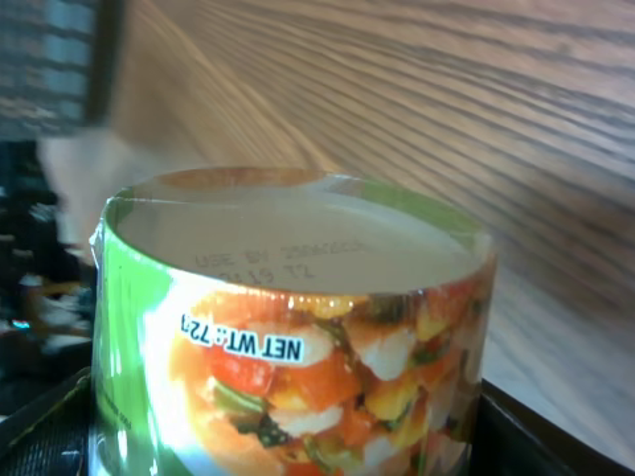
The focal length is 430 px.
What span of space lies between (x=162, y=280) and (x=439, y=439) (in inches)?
2.07

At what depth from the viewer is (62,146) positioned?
0.711 metres

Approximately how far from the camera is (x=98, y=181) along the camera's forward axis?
1.922 ft

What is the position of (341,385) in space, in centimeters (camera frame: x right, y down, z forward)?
(0.3, 2.1, 6.1)

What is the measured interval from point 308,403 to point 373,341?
13 millimetres

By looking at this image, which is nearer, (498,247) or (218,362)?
(218,362)

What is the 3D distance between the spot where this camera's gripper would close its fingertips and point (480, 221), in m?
0.144

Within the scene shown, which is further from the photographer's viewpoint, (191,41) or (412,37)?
(191,41)

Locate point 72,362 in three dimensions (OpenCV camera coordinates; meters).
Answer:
(-0.282, 0.144, 0.467)

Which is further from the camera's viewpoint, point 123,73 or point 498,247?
point 123,73

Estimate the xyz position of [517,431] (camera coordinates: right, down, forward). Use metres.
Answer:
(0.032, 0.031, 0.072)

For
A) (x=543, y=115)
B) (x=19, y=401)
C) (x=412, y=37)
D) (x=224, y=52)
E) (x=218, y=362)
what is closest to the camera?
(x=218, y=362)

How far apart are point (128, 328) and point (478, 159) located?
0.585 feet

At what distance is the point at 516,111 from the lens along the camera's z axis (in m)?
0.190

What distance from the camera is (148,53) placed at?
44.2cm

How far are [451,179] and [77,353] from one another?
1.516ft

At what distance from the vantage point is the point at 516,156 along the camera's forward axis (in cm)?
19.1

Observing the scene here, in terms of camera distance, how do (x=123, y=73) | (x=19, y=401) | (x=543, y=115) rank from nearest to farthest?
(x=543, y=115), (x=19, y=401), (x=123, y=73)

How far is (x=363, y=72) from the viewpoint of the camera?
0.245m

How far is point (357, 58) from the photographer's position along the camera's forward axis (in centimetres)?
24.7

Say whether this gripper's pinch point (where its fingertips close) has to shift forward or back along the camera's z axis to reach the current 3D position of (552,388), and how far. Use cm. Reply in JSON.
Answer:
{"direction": "forward", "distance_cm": 9.3}

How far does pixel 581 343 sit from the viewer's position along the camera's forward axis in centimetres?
17.9

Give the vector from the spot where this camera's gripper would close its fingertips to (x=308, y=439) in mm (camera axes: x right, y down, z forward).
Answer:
(8, -5, -33)

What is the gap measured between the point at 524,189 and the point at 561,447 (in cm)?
14.5

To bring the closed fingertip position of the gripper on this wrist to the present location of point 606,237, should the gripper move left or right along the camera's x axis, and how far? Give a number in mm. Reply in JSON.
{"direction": "right", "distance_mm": 117}

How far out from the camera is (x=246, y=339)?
0.193 feet

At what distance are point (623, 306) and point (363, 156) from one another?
13.8 cm
